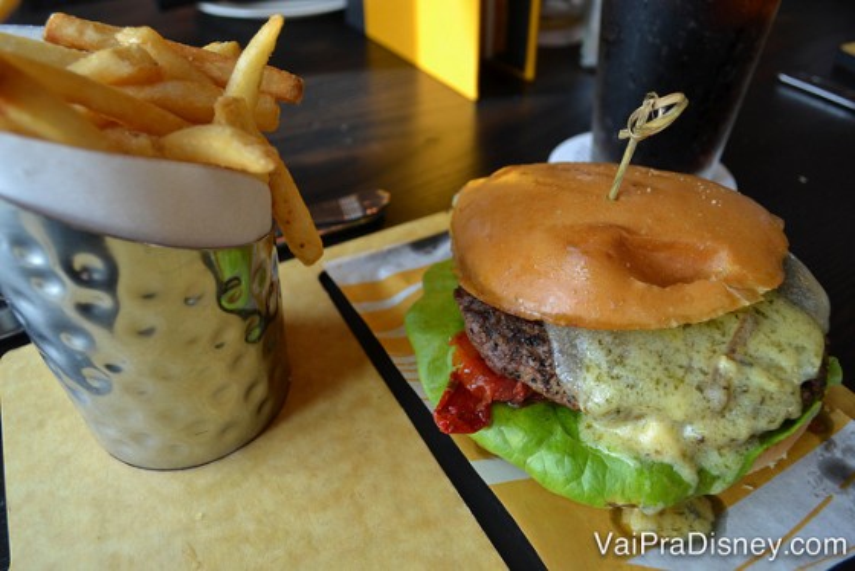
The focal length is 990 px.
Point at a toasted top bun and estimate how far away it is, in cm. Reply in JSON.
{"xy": [613, 246], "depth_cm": 32.2}
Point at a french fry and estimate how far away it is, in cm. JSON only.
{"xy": [197, 55], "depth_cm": 29.8}
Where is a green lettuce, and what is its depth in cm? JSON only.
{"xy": [558, 426], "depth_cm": 33.4}
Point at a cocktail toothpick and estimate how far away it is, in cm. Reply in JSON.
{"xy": [646, 127], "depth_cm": 30.8}
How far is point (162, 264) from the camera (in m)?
0.283
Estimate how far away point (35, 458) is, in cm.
34.1
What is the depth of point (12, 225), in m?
0.270
